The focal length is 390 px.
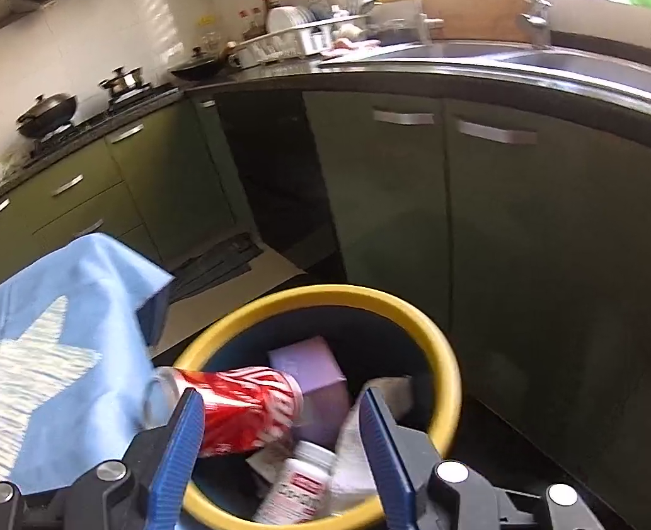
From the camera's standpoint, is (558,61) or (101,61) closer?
(558,61)

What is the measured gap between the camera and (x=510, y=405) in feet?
2.402

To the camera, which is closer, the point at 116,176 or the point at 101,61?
the point at 116,176

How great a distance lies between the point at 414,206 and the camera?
28.57 inches

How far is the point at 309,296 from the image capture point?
1.179 feet

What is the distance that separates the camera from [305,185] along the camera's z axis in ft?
3.499

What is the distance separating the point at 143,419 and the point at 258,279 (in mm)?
1322

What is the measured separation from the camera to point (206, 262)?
1748 millimetres

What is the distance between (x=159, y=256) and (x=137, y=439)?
5.653 ft

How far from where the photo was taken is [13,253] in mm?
1242

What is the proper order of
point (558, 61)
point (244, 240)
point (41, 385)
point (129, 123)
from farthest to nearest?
1. point (244, 240)
2. point (129, 123)
3. point (558, 61)
4. point (41, 385)

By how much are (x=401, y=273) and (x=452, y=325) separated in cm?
16.9

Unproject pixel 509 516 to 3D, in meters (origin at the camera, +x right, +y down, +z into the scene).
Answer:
(0.042, 0.052, 0.064)

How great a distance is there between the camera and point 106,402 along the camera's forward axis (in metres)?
0.232

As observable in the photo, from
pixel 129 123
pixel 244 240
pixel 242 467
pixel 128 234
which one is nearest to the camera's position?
pixel 242 467

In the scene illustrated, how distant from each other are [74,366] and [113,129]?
1.409 m

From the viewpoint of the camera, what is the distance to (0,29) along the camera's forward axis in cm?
115.5

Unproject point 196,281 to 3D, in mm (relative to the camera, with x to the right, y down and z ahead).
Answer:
(-569, 66, 1656)

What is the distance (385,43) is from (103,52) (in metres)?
1.473

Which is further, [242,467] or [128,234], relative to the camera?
[128,234]

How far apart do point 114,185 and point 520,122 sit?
4.932 ft

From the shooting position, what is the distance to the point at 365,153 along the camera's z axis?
76.5 centimetres

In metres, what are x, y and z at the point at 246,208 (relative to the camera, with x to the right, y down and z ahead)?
(-0.324, -0.238, 1.589)
